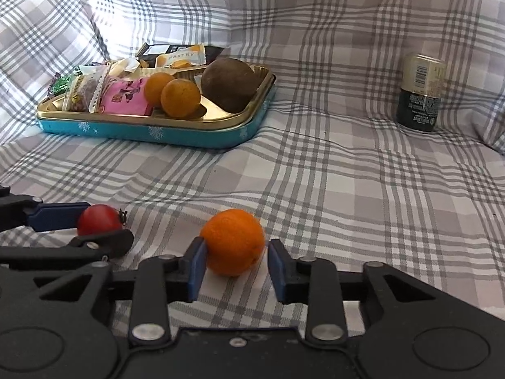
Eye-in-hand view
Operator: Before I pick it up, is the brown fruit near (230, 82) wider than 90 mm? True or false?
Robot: False
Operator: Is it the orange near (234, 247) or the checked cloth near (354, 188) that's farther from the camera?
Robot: The farther one is the checked cloth.
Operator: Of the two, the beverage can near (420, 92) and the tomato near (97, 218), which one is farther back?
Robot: The beverage can is farther.
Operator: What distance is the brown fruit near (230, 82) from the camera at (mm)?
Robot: It's about 309 mm away.
